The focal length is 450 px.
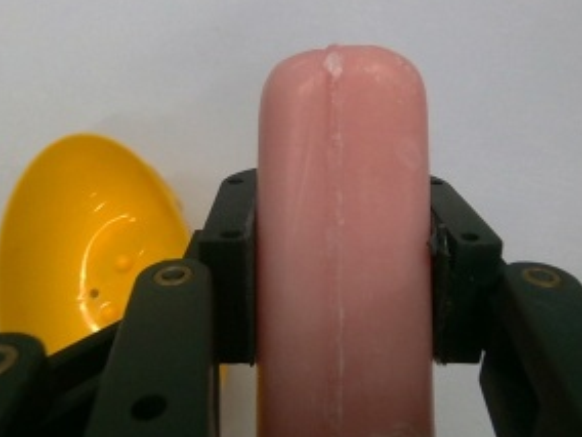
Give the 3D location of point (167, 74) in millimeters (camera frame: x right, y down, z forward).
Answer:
(-67, -78, 242)

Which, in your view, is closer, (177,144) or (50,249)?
(50,249)

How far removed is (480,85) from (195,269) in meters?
0.211

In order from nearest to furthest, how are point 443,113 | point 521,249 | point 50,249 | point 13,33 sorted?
point 50,249 → point 521,249 → point 443,113 → point 13,33

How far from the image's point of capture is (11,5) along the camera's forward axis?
0.843 feet

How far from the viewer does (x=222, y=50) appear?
0.805ft

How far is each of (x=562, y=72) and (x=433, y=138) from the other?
0.082 meters

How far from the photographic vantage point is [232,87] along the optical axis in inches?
9.41

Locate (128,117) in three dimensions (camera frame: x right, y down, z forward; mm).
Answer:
(-86, -53, 236)

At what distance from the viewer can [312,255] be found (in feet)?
0.244

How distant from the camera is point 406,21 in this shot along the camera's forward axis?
0.806 feet

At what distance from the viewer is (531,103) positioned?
0.229 meters

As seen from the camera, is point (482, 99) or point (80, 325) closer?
point (80, 325)

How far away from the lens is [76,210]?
7.23 inches

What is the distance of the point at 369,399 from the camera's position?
71 mm

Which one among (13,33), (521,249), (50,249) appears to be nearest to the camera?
(50,249)

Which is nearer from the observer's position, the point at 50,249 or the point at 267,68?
the point at 50,249

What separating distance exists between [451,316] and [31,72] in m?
0.257

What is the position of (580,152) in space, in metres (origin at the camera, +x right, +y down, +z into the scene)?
(0.148, -0.033, 0.221)

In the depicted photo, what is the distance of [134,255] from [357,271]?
0.142 metres

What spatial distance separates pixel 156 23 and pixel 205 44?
32mm

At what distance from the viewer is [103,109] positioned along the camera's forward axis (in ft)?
0.782
